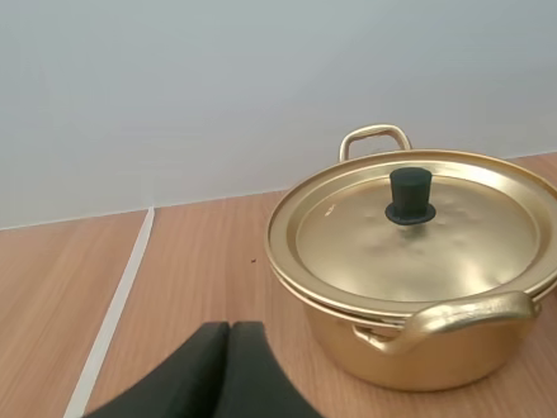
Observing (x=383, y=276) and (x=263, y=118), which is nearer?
(x=383, y=276)

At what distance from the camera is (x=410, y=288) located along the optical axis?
0.234 m

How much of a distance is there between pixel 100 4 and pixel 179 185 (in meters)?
0.174

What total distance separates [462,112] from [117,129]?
32.5cm

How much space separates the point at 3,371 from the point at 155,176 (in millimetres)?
227

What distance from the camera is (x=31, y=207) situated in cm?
51.3

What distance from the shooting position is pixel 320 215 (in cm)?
30.7

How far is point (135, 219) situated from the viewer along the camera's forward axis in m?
0.497

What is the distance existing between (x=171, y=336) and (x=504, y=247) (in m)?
0.219

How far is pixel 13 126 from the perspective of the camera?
1.536ft

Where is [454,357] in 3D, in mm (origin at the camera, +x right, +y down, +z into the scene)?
(86, 72, 233)

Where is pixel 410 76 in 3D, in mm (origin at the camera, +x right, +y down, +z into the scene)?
(119, -119, 447)

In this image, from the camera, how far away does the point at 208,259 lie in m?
0.414

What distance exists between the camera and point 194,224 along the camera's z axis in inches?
18.42

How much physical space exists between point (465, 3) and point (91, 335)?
1.301ft

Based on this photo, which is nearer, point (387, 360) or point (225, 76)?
point (387, 360)

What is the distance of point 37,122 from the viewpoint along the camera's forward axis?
1.529 ft

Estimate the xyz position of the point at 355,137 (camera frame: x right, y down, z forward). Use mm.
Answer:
(57, -52, 365)

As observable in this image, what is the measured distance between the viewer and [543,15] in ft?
1.383

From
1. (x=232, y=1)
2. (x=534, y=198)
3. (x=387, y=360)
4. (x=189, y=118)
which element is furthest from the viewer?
(x=189, y=118)

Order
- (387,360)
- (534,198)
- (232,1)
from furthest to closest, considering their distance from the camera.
(232,1) > (534,198) > (387,360)

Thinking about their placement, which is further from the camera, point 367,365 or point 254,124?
point 254,124

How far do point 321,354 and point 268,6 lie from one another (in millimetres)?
284
